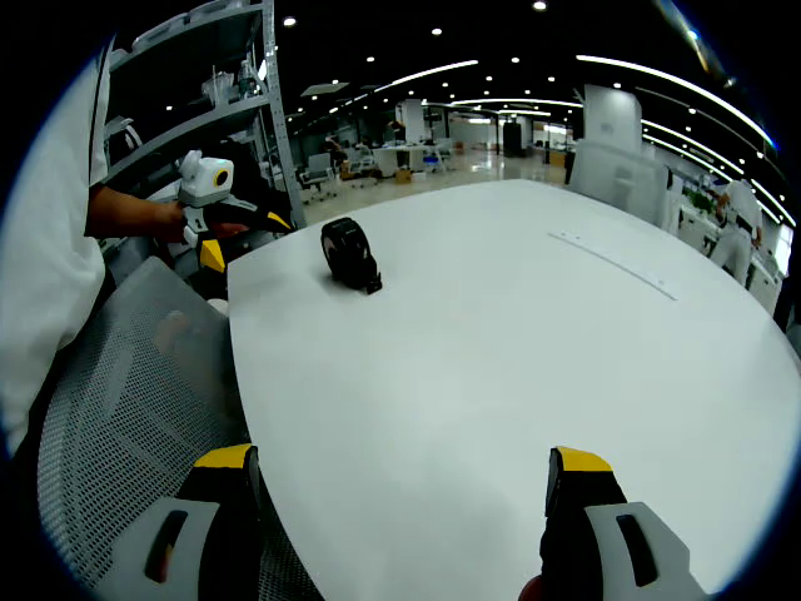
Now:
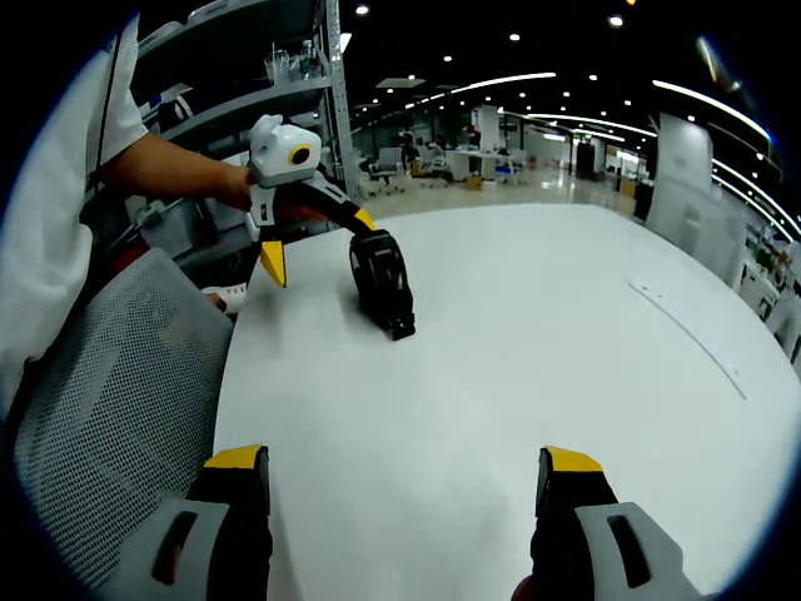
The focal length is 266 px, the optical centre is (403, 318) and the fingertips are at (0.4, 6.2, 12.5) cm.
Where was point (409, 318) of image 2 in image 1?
[376, 276]
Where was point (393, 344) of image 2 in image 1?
[368, 299]
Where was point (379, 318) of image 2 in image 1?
[353, 283]
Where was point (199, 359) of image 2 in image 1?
[206, 348]
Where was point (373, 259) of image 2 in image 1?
[345, 237]
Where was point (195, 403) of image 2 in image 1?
[208, 392]
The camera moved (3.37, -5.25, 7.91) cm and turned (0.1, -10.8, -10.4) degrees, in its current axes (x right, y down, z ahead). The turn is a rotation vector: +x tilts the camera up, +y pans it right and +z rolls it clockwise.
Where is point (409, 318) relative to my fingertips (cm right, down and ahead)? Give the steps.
Match in image 1: (376, 276)
Lens distortion: small
Corrected for the turn = (376, 276) rotated by (-0.1, 10.8, 10.4) degrees = (434, 277)
Shift in y = 277 − 318 = -41 px
Pixels from centre = 277 − 318 = -41 px
Depth = (focal length × move down − pixels from centre × move ahead) ÷ shift = (266 × (-5.25) − (-41) × 7.91) ÷ (-41) = (-1396.5 − (-324.31)) ÷ (-41) = -1072.19 ÷ (-41) = 26.2 cm
Right of the camera = (x − centre x) × depth ÷ focal length = (409 − 403) × 26.2 ÷ 266 = 0.6 cm
Down from the camera = (y − centre y) × depth ÷ focal length = (318 − 318) × 26.2 ÷ 266 = 0.0 cm
Offset = (right, down, depth) − fingertips = (0.6, 0.0, 26.2) − (0.4, 6.2, 12.5) = (0.2, -6.2, 13.7) cm
Between the fingers? no
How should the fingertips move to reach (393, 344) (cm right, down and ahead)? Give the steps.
Match in image 1: (368, 299)
Lens distortion: small
Corrected for the turn = (368, 299) rotated by (-0.1, 10.8, 10.4) degrees = (422, 298)
Shift in y = 298 − 344 = -46 px
Pixels from centre = 298 − 318 = -20 px
Depth = (focal length × move down − pixels from centre × move ahead) ÷ shift = (266 × (-5.25) − (-20) × 7.91) ÷ (-46) = (-1396.5 − (-158.2)) ÷ (-46) = -1238.3 ÷ (-46) = 26.9 cm
Right of the camera = (x − centre x) × depth ÷ focal length = (393 − 403) × 26.9 ÷ 266 = -1.0 cm
Down from the camera = (y − centre y) × depth ÷ focal length = (344 − 318) × 26.9 ÷ 266 = 2.6 cm
Offset = (right, down, depth) − fingertips = (-1.0, 2.6, 26.9) − (0.4, 6.2, 12.5) = (-1.4, -3.6, 14.4) cm
Between the fingers? no
